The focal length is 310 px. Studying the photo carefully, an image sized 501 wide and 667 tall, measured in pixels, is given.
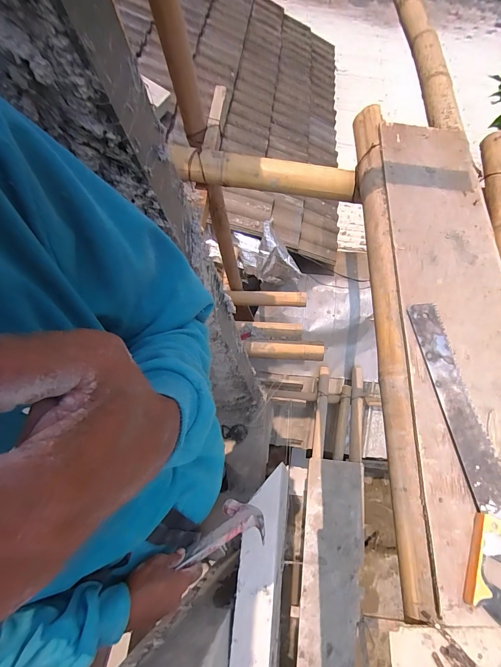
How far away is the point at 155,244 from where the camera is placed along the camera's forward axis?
0.289 metres

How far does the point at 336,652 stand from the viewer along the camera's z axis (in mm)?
1708

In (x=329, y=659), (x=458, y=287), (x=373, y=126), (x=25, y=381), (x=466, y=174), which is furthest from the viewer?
(x=329, y=659)

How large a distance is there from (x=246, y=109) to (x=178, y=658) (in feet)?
8.955

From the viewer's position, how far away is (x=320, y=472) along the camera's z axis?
216.1cm

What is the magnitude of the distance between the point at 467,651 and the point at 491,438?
0.293 meters

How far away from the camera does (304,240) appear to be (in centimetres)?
217.7

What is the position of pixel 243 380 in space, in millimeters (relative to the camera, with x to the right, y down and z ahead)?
(-12, 147, 962)

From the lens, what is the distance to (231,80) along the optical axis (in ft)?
7.395

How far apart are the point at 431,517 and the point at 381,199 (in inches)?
25.36

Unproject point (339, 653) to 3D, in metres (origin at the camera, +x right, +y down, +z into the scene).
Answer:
(0.532, 1.871, 1.702)

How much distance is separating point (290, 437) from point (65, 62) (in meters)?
2.550

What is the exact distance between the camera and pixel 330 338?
7.673 feet

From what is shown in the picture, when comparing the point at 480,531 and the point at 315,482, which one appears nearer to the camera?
the point at 480,531

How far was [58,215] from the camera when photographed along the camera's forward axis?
0.701 feet

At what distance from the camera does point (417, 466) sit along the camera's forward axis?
1.565 feet

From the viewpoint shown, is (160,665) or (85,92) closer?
(85,92)

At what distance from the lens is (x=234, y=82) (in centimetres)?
227.1

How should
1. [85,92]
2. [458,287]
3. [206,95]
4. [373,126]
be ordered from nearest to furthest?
[85,92] < [458,287] < [373,126] < [206,95]

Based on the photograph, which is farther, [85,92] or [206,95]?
[206,95]

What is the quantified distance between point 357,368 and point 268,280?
37.80 inches

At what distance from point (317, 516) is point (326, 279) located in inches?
65.80

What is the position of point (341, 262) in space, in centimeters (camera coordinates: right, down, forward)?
(69.2, -51.8, 227.1)
